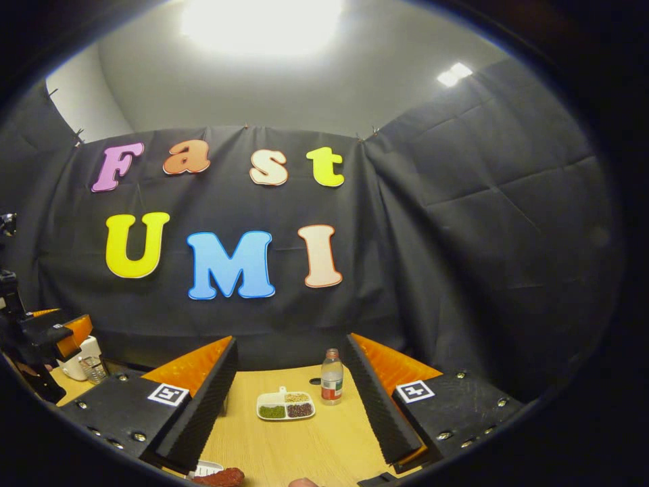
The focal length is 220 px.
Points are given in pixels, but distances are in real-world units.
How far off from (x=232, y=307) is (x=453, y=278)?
2.723 feet

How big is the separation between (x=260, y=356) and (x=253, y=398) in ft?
0.826

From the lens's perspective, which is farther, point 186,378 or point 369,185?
point 369,185

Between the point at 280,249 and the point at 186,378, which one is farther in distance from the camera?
the point at 280,249

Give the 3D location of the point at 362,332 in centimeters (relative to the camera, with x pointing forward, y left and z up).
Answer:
(84.8, -17.5, -42.4)

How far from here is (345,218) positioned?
971mm

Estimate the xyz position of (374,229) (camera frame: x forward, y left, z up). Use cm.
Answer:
(100.8, -24.0, 7.4)

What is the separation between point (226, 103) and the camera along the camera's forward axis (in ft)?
4.953

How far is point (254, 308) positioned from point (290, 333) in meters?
0.179

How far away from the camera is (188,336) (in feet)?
2.099

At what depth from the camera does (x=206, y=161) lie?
2.673 feet

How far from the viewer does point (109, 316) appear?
0.519m

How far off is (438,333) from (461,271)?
27.2cm

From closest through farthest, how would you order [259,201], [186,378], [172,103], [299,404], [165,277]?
[186,378]
[299,404]
[165,277]
[259,201]
[172,103]

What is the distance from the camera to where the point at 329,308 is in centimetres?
84.2

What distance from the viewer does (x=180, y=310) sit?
65.7 centimetres

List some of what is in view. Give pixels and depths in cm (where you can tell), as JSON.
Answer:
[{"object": "glass", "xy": [94, 368]}, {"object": "bottle", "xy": [331, 377], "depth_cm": 44.6}, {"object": "white dish", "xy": [205, 468]}]

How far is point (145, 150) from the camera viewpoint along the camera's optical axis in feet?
2.324
